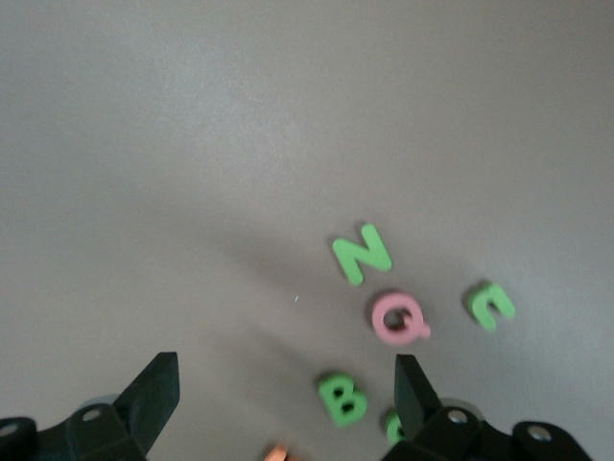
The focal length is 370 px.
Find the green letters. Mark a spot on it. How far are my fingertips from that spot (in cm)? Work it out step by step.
Where the fingertips would meet: pixel (286, 375), depth ≈ 16.4 cm
Green letters: pixel (361, 254), depth ≈ 24.0 cm
Ahead = object depth − fingertip depth = 24.0 − 16.4 = 7.6 cm
Right of the fingertips ≈ 4.3 cm
Down from the fingertips ≈ -5.0 cm
Straight-line distance = √(ahead² + right² + down²) = √(7.6² + 4.3² + (-5.0)²) = 10.1 cm
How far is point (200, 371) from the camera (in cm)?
25.5
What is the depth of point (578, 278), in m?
0.242
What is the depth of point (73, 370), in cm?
25.7
